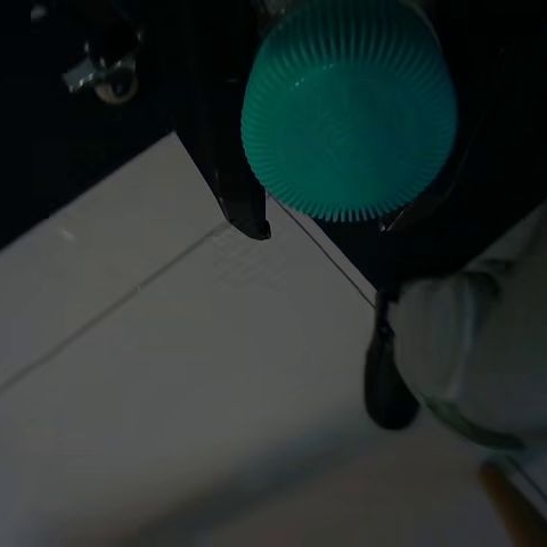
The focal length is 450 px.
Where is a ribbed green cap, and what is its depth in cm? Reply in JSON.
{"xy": [348, 109], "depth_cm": 6.3}
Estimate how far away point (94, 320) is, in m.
0.678
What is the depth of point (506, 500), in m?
0.401
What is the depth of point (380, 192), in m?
0.071
